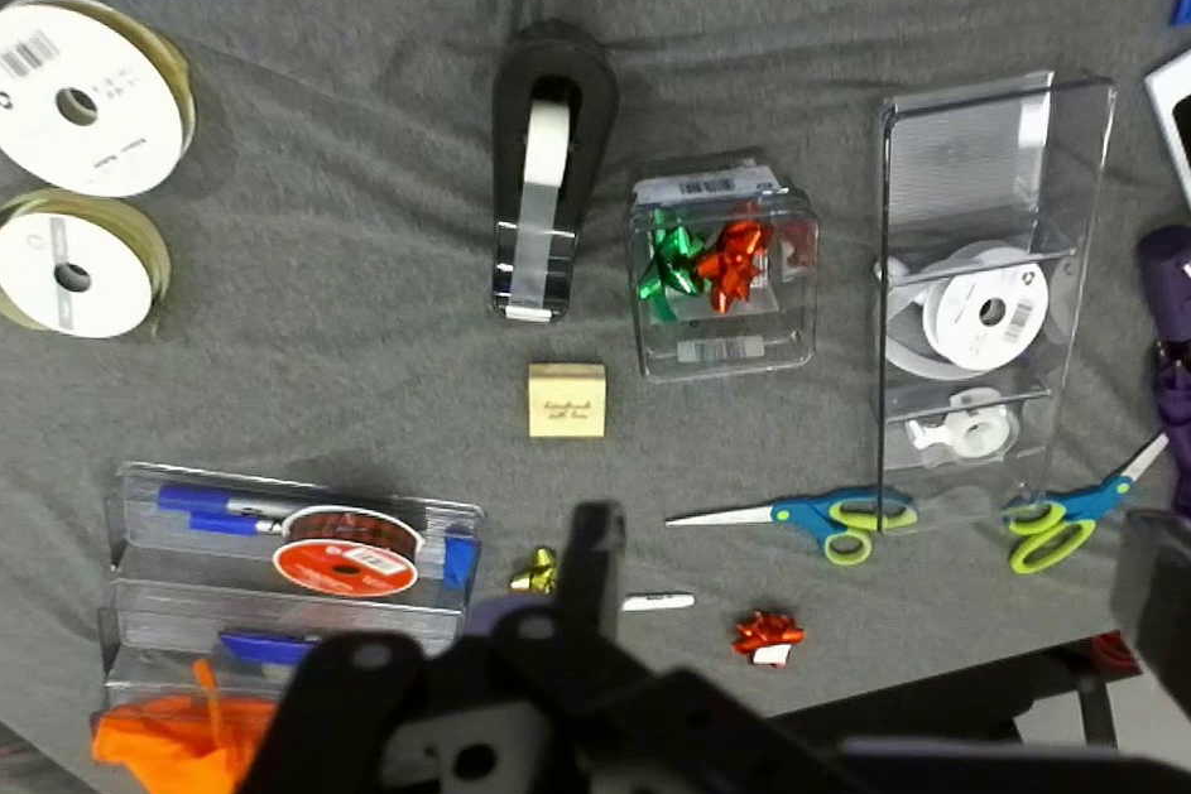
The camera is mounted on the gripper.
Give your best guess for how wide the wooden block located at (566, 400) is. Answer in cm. 5.4 centimetres.
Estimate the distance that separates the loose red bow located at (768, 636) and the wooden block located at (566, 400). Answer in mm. 324 millimetres.
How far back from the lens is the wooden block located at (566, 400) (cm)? 63.9 centimetres.
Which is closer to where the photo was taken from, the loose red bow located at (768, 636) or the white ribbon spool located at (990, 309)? The white ribbon spool.
